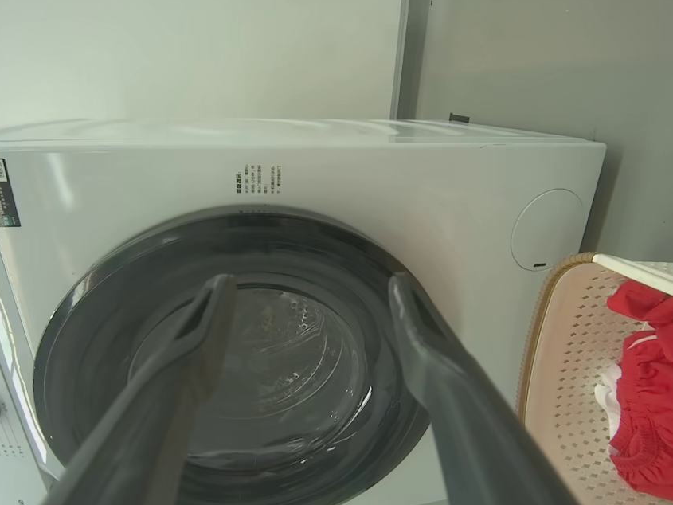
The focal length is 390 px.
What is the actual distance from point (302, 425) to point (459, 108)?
703mm

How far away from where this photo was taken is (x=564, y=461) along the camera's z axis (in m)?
0.458

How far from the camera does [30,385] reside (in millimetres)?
445

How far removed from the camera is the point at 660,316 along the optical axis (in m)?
0.385

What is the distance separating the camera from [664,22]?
0.435m

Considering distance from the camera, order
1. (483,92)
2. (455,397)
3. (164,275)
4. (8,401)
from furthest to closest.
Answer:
(483,92) → (8,401) → (164,275) → (455,397)

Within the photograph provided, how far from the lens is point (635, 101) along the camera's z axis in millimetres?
476

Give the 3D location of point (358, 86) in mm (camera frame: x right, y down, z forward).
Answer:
(51, -404, 990)

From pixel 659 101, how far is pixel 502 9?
1.222ft

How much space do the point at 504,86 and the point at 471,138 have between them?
0.299 metres

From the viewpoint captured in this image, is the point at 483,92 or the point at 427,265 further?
the point at 483,92

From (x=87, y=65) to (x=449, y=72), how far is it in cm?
78.4

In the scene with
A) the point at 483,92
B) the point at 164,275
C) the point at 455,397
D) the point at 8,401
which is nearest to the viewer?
the point at 455,397

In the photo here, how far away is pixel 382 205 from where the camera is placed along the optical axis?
45.4cm

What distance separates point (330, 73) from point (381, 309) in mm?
708

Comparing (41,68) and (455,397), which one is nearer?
(455,397)

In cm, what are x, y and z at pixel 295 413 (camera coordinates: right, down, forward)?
(-6.1, 24.1, 57.5)

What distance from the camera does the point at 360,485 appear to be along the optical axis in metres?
0.568

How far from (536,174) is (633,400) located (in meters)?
0.270

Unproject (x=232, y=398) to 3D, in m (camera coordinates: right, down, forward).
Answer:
(-0.150, 0.209, 0.551)

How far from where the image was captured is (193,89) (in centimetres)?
91.5

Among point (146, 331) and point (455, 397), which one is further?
point (146, 331)

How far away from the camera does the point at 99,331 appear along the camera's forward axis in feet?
1.357
